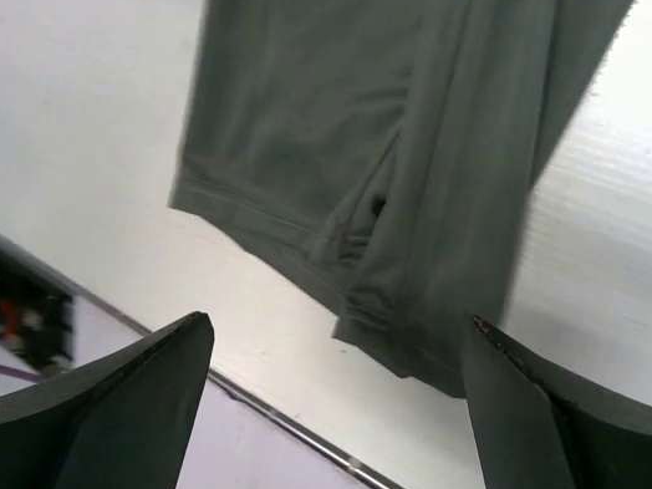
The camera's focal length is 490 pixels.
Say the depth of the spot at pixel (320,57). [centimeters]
That's 25.0 cm.
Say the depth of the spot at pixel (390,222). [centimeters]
That's 24.0 cm.
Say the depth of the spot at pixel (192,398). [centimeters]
That's 13.3 cm.
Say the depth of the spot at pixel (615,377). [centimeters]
That's 21.0 cm.
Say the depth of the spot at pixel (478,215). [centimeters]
That's 22.6 cm.
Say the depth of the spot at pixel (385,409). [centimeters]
That's 27.9 cm.
